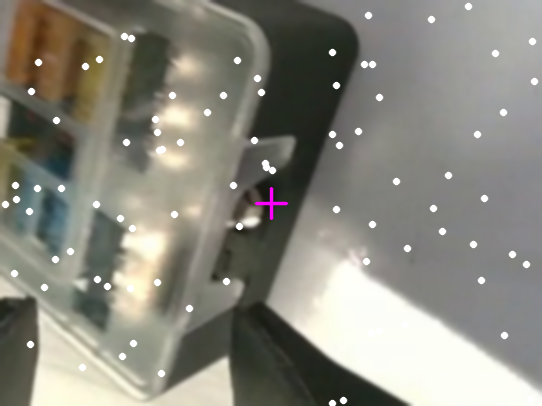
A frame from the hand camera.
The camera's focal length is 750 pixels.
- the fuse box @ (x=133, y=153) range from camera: 14.5 cm
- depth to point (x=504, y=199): 14.8 cm
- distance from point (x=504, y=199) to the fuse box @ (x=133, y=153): 7.1 cm
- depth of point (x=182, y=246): 14.3 cm
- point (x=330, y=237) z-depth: 17.0 cm
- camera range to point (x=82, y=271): 15.9 cm
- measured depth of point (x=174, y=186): 14.1 cm
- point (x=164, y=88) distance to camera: 13.8 cm
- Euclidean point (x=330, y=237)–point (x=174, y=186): 4.4 cm
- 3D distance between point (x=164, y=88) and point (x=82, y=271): 4.7 cm
